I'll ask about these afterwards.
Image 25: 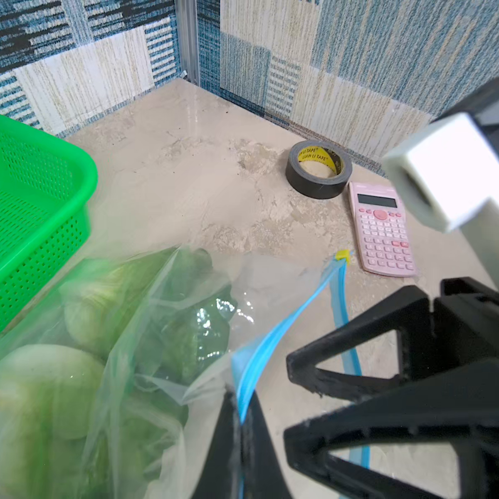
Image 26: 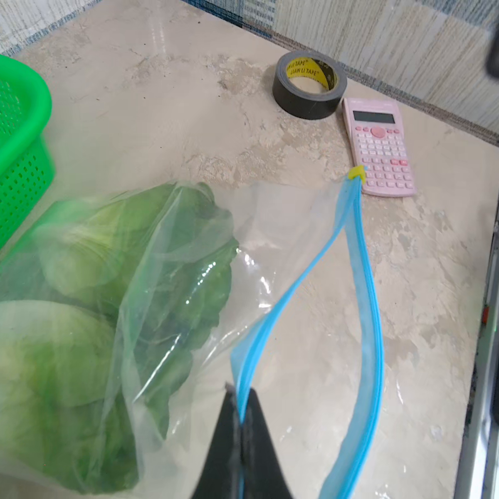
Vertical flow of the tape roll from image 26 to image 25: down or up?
down
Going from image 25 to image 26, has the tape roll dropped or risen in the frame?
risen
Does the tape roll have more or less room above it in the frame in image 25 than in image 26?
more
